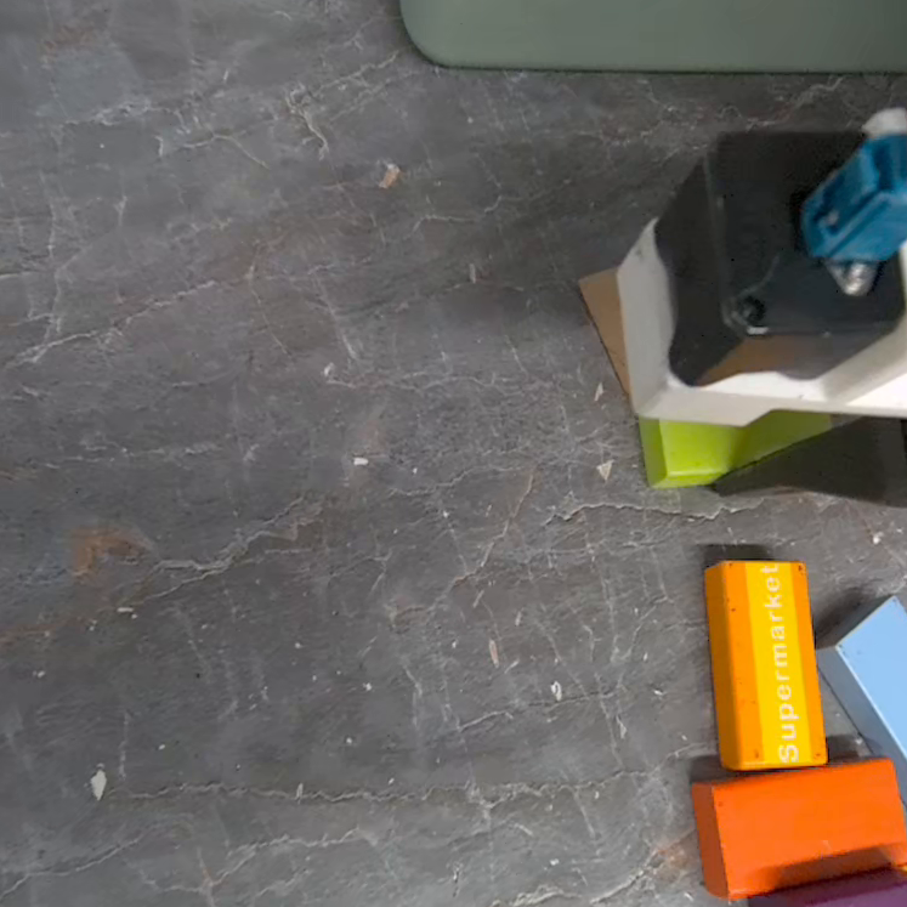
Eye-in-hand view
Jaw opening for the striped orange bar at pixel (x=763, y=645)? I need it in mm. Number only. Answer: 31
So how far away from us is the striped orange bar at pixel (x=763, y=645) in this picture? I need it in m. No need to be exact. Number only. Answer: 0.24
